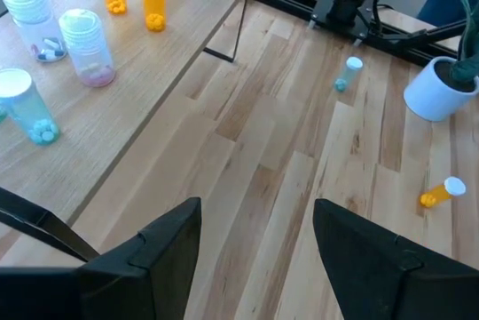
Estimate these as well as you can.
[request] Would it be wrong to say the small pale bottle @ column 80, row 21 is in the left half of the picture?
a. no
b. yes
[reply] a.
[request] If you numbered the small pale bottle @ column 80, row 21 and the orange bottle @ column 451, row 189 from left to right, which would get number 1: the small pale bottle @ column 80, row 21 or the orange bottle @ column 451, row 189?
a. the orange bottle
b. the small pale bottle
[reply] b.
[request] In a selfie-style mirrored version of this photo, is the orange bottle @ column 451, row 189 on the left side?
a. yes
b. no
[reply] a.
